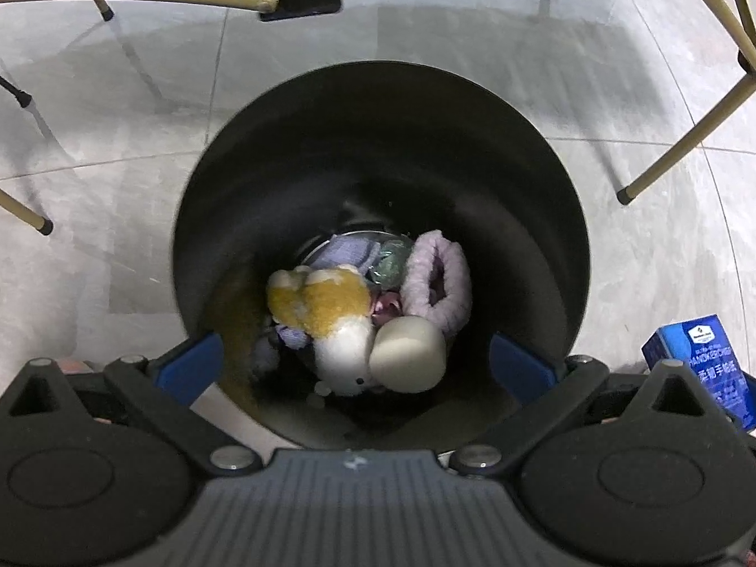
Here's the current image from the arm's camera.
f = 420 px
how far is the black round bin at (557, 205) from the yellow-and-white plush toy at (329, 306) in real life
19.1 centimetres

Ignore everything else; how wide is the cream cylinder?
6.1 centimetres

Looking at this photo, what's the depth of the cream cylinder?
31.5 centimetres

